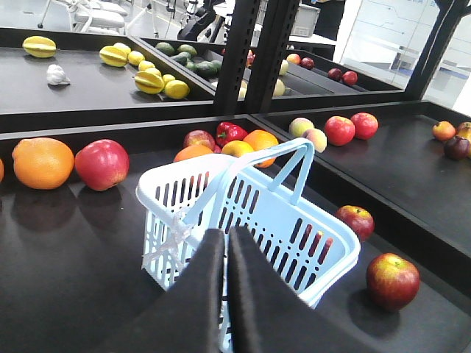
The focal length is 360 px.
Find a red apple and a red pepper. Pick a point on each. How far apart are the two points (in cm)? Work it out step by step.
Red apple: at (101, 162), depth ≈ 65.5 cm
Red pepper: at (228, 132), depth ≈ 94.2 cm
Offset in the image plane ≈ 24.4 cm
Depth offset = 94.2 − 65.5 = 28.7 cm
Distance = √(offset in the image plane² + depth offset²) = √(24.4² + 28.7²) = 37.7 cm
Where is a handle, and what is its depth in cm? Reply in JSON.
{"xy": [303, 146], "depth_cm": 47.6}
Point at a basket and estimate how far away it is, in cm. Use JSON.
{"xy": [216, 190], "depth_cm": 38.1}
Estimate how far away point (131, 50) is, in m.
1.519
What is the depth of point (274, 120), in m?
1.105
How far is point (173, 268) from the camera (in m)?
0.470
